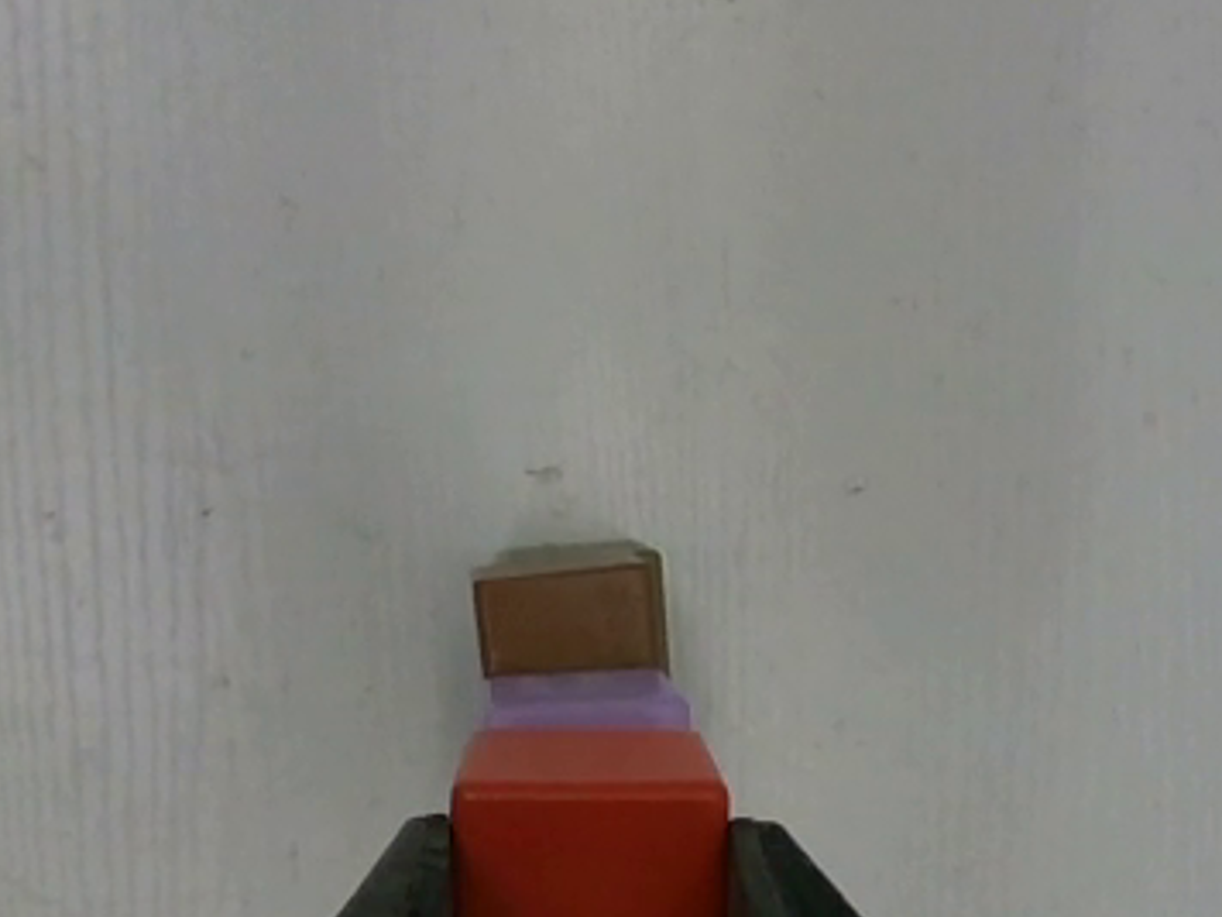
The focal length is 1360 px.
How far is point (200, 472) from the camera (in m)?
0.27
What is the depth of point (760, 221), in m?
0.27
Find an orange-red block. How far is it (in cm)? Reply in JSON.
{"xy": [592, 904], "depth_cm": 14.4}
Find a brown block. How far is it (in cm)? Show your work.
Pixel: (571, 616)
Edges: (475, 618), (663, 604)
Size in the image = √((663 − 475)² + (618 − 604)²) = 189 px
Actual size ≈ 3.0 cm
Distance from the camera = focal length × actual size ÷ size in the image = 1360 × 3.0 ÷ 189 = 21.6 cm
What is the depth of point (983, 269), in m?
0.28
